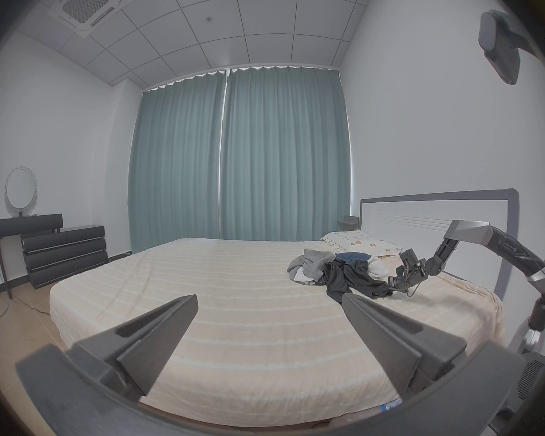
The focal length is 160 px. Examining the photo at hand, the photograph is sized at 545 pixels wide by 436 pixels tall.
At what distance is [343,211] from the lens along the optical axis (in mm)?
1992

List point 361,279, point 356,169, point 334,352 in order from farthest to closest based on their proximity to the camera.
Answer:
point 356,169
point 361,279
point 334,352

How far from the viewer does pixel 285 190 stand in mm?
1946

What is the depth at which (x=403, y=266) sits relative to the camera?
0.46m

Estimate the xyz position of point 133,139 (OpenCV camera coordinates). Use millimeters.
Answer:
(-2331, -1337, 1924)

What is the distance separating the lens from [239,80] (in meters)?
1.84

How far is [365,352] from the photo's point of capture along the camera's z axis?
0.28 metres

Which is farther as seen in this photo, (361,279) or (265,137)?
(265,137)

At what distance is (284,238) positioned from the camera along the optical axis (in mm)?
1985

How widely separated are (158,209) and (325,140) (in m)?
2.54

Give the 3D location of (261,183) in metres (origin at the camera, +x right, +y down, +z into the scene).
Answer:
(-0.132, -0.433, 1.942)

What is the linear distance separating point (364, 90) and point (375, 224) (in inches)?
58.04

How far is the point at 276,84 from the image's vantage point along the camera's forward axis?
6.037ft

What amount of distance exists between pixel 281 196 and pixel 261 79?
176.3cm

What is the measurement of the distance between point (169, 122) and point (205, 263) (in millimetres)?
2313

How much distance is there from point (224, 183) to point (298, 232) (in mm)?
1132

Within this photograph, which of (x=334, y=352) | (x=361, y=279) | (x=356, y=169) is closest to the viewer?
(x=334, y=352)

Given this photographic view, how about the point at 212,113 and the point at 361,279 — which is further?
the point at 212,113

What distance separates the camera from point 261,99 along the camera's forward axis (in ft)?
6.10

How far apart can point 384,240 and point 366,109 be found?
138.1 centimetres

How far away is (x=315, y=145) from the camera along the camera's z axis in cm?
190.4

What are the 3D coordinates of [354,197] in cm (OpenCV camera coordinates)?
(102.3, -25.5, 182.5)

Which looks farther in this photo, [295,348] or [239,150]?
[239,150]
